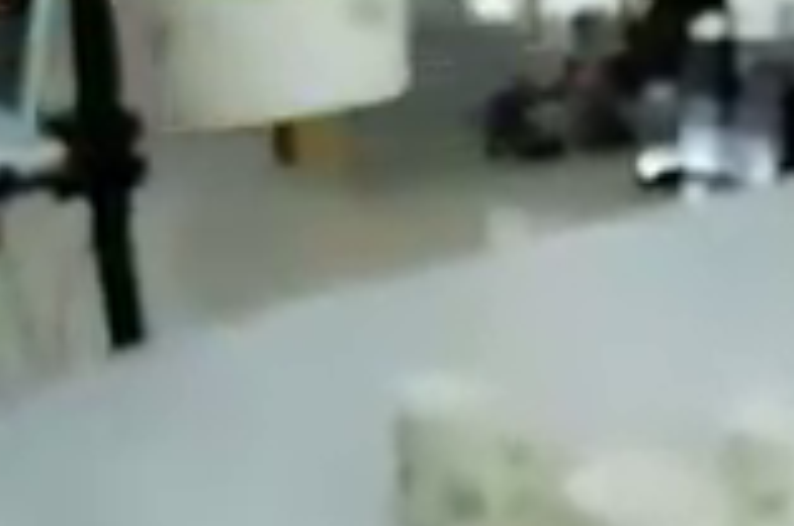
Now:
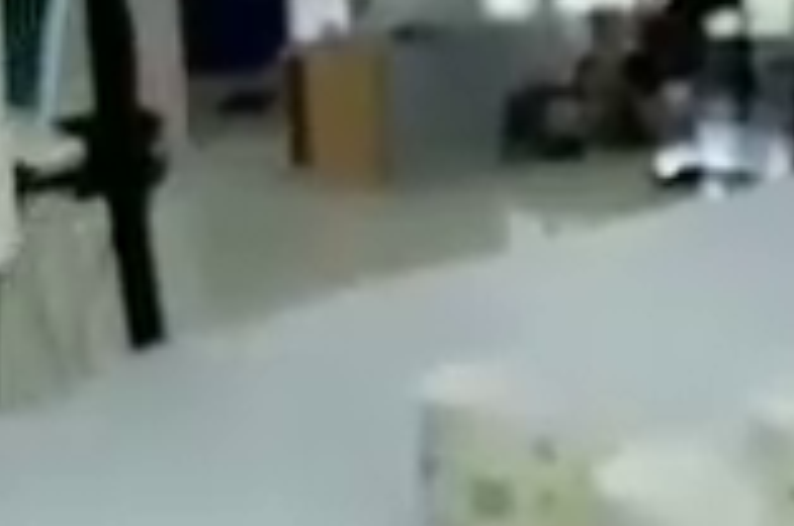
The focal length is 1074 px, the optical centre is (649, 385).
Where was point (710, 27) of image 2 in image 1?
[694, 30]
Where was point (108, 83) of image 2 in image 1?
[91, 81]
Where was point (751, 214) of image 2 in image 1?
[733, 219]
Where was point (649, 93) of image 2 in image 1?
[632, 95]
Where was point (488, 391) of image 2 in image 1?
[466, 395]
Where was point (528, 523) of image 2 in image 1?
out of view
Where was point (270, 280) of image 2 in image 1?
[251, 282]
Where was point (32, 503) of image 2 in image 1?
[12, 504]
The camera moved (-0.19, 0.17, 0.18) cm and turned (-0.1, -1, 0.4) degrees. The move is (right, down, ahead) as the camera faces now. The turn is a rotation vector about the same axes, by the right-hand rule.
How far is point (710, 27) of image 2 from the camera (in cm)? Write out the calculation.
Same point in image 1: (694, 30)
Lens distortion: too large to triangulate
Depth ≈ 544.7 cm
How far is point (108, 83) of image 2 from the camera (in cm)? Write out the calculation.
Same point in image 1: (91, 81)
Lens distortion: too large to triangulate
Depth ≈ 75.1 cm
